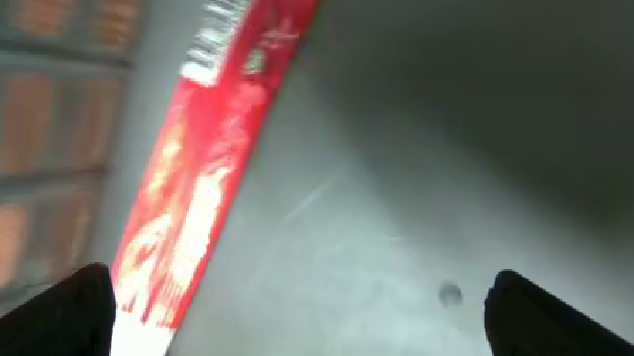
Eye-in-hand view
the red bar wrapper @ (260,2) separation from fingertips	3 in.
